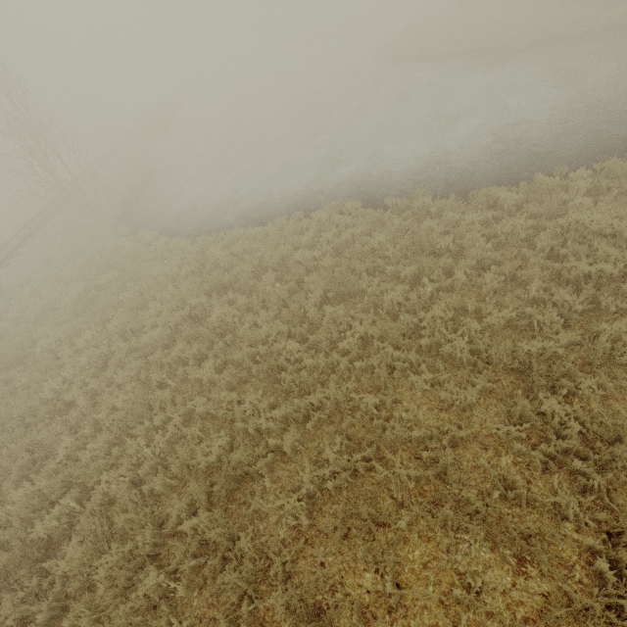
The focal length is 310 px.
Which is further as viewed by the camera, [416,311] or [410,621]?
[416,311]

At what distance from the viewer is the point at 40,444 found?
663 cm

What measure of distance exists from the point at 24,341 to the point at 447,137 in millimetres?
16890

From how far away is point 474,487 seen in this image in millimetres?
4273

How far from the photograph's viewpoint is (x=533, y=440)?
4441 mm

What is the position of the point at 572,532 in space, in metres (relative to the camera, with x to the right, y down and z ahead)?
(3.05, 2.58, 3.70)

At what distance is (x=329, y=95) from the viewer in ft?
75.5

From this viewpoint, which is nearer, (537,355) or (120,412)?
(537,355)

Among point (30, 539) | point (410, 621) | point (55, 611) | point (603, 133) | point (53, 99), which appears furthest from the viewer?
point (53, 99)

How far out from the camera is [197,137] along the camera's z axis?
88.3 feet

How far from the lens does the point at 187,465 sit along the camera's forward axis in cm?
575

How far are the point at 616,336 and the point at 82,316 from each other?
494 inches

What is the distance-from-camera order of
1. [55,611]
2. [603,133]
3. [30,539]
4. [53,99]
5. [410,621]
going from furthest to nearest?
[53,99], [603,133], [30,539], [55,611], [410,621]

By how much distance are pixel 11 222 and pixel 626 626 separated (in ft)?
110

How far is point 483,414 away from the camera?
487 cm

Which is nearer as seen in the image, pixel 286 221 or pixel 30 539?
pixel 30 539

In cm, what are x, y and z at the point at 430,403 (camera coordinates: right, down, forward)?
(196, 150, 524)

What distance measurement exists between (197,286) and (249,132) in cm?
1776

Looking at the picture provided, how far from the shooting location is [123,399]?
684 centimetres

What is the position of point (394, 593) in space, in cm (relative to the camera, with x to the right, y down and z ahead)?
(98, 339, 379)

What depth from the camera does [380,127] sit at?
15.3 meters
